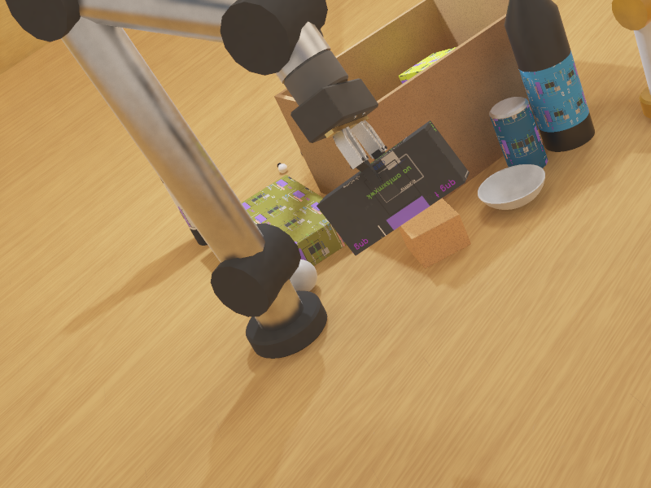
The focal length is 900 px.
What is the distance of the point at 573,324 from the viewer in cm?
115.9

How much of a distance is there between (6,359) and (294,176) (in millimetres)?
684

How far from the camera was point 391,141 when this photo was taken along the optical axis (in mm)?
1479

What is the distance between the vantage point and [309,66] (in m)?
1.10

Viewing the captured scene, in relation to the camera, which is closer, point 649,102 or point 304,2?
point 304,2

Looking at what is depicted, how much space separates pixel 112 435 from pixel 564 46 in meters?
0.94

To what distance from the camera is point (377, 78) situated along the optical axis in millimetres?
1777

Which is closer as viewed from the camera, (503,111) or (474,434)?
(474,434)

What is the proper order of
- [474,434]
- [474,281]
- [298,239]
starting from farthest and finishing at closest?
[298,239], [474,281], [474,434]

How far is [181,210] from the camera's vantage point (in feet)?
5.81

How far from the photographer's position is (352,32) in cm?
256.0

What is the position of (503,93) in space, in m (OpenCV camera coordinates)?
(0.310, -0.262, 1.571)

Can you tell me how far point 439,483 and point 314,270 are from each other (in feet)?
1.72

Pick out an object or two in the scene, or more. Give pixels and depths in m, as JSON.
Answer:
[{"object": "ball", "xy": [304, 276], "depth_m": 1.461}, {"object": "box", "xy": [399, 191], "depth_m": 1.112}]

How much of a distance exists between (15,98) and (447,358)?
9.751 ft

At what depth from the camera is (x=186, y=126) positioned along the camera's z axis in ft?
4.12

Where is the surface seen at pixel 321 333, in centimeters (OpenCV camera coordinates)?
(-0.6, 13.6, 137.9)

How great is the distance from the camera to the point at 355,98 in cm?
112.6
